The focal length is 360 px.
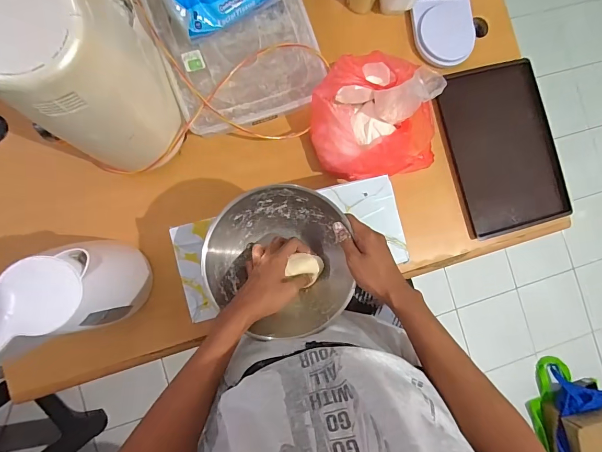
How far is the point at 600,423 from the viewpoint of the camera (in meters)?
1.31

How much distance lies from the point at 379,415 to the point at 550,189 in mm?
759

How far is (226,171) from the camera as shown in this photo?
0.79 metres

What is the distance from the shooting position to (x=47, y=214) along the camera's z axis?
2.249 ft

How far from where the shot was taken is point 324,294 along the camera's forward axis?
22.52 inches

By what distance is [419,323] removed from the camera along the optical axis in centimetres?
44.1

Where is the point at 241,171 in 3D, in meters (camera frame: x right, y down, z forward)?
(-0.128, -0.119, 0.793)

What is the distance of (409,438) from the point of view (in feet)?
0.85

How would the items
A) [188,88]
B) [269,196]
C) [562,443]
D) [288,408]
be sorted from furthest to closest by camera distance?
[562,443], [188,88], [269,196], [288,408]

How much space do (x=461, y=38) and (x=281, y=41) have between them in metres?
0.40

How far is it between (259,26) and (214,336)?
57.9 cm

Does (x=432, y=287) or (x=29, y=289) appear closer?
(x=29, y=289)

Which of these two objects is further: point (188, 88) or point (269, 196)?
point (188, 88)

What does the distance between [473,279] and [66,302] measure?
1561 mm

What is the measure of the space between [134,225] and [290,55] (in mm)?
450

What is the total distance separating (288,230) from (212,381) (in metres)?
0.26

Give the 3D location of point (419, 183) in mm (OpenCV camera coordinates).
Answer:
(266, -94, 770)

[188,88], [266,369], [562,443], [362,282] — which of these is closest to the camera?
[266,369]

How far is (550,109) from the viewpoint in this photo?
1.82m

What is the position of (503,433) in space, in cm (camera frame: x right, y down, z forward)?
(21.2, 21.7, 35.5)

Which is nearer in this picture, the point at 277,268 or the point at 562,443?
the point at 277,268

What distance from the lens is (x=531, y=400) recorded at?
1.51 metres

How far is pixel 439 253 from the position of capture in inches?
29.64
